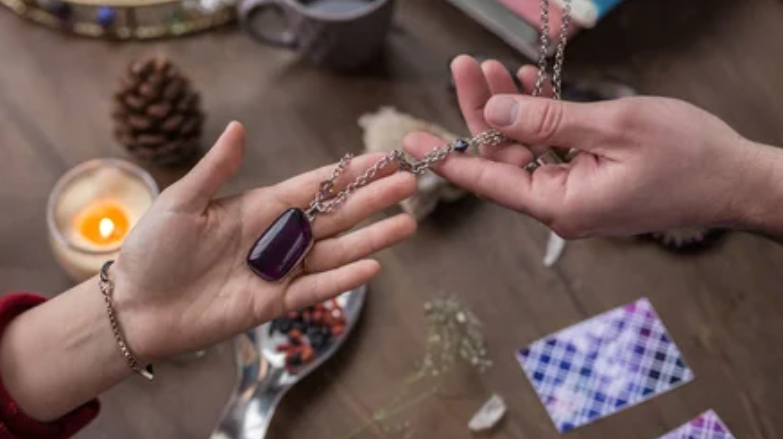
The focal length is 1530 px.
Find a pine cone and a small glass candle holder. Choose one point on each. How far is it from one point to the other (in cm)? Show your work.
Pine cone: pixel (158, 111), depth ~ 101.4 cm
Small glass candle holder: pixel (95, 214), depth ~ 101.0 cm
Gap across the image ~ 7.9 cm
Depth gap = 101.4 - 101.0 = 0.4 cm
Distance = sqrt(gap across the image**2 + depth gap**2) = sqrt(7.9**2 + 0.4**2) = 7.9 cm
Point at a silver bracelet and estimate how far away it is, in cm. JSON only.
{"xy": [119, 330], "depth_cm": 91.8}
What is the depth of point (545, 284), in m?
1.01
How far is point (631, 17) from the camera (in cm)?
109.4
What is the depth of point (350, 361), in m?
0.99
